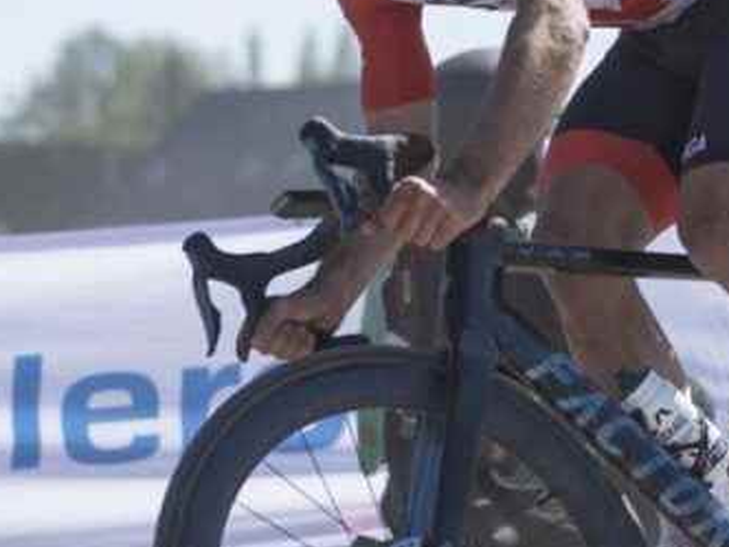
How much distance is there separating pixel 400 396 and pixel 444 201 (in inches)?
23.0

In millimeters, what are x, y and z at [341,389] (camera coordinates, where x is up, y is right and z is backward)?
(-200, -40, -8410)

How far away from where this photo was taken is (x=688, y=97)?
9959 millimetres

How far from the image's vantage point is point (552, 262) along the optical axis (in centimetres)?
908

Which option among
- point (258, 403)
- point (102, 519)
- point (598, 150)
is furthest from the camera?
point (102, 519)

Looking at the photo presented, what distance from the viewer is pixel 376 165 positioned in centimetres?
844

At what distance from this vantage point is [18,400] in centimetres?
1531

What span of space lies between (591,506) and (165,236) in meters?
7.14

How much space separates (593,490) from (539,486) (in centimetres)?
22

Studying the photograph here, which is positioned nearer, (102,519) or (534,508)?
(534,508)

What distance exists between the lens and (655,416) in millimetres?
9320

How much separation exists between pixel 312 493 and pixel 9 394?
191 centimetres

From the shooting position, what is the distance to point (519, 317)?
8953 millimetres

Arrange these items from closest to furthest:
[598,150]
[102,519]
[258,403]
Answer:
1. [258,403]
2. [598,150]
3. [102,519]

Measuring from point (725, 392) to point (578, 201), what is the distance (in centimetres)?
542

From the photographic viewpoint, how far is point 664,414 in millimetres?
9343

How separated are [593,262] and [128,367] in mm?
6459

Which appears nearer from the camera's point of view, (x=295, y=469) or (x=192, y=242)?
(x=192, y=242)

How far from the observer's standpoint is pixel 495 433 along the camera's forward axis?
8698 mm

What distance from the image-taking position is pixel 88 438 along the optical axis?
1537 cm

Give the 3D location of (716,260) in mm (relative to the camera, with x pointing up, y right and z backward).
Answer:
(24, 653, -9049)

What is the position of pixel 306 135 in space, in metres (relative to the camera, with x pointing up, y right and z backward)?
(0.24, -0.10, -8.34)

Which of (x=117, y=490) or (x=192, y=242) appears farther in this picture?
(x=117, y=490)
